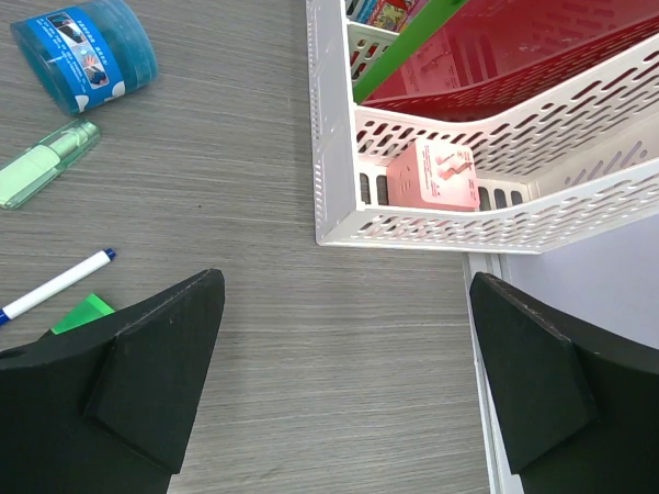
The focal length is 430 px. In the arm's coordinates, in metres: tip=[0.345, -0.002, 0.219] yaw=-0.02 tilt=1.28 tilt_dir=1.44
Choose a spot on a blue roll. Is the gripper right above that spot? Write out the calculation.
Blue roll: pixel (86, 53)
Where the gripper would land: (254, 347)
Offset right in the image ≈ -0.140 m
Offset up in the image ≈ 0.175 m
Image right, in the arm's axes = (cos(yaw), sin(yaw)) = (cos(-0.02), sin(-0.02)) = (1.000, -0.020)
Image up, in the arm's axes = (-sin(yaw), cos(yaw)) = (0.020, 1.000)
Move = offset right × image right + offset up × image up = -0.140 × (1.000, -0.020) + 0.175 × (0.020, 1.000) = (-0.137, 0.178) m
Goal = tip + move = (0.345, -0.002) + (-0.137, 0.178) = (0.208, 0.176) m
Length of the move = √((-0.137)² + 0.178²) = 0.225 m
Lined up (within 0.02 m)? 0.225 ≥ 0.02, so no
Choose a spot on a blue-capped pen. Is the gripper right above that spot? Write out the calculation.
Blue-capped pen: pixel (55, 285)
Where the gripper would land: (254, 347)
Offset right in the image ≈ -0.136 m
Offset up in the image ≈ 0.031 m
Image right, in the arm's axes = (cos(yaw), sin(yaw)) = (cos(-0.02), sin(-0.02)) = (1.000, -0.020)
Image up, in the arm's axes = (-sin(yaw), cos(yaw)) = (0.020, 1.000)
Move = offset right × image right + offset up × image up = -0.136 × (1.000, -0.020) + 0.031 × (0.020, 1.000) = (-0.135, 0.034) m
Goal = tip + move = (0.345, -0.002) + (-0.135, 0.034) = (0.210, 0.032) m
Length of the move = √((-0.135)² + 0.034²) = 0.139 m
Lined up (within 0.02 m)? 0.139 ≥ 0.02, so no
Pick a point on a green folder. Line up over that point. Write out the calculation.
Green folder: pixel (429, 27)
Where the gripper would land: (254, 347)
Offset right in the image ≈ 0.056 m
Offset up in the image ≈ 0.159 m
Image right, in the arm's axes = (cos(yaw), sin(yaw)) = (cos(-0.02), sin(-0.02)) = (1.000, -0.020)
Image up, in the arm's axes = (-sin(yaw), cos(yaw)) = (0.020, 1.000)
Move = offset right × image right + offset up × image up = 0.056 × (1.000, -0.020) + 0.159 × (0.020, 1.000) = (0.059, 0.158) m
Goal = tip + move = (0.345, -0.002) + (0.059, 0.158) = (0.404, 0.156) m
Length of the move = √(0.059² + 0.158²) = 0.169 m
Already lined up (within 0.02 m)? 0.169 ≥ 0.02, so no
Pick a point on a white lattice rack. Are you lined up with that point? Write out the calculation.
White lattice rack: pixel (330, 132)
Where the gripper would land: (254, 347)
Offset right in the image ≈ 0.039 m
Offset up in the image ≈ 0.169 m
Image right, in the arm's axes = (cos(yaw), sin(yaw)) = (cos(-0.02), sin(-0.02)) = (1.000, -0.020)
Image up, in the arm's axes = (-sin(yaw), cos(yaw)) = (0.020, 1.000)
Move = offset right × image right + offset up × image up = 0.039 × (1.000, -0.020) + 0.169 × (0.020, 1.000) = (0.042, 0.168) m
Goal = tip + move = (0.345, -0.002) + (0.042, 0.168) = (0.387, 0.166) m
Length of the move = √(0.042² + 0.168²) = 0.173 m
Lined up (within 0.02 m)? 0.173 ≥ 0.02, so no
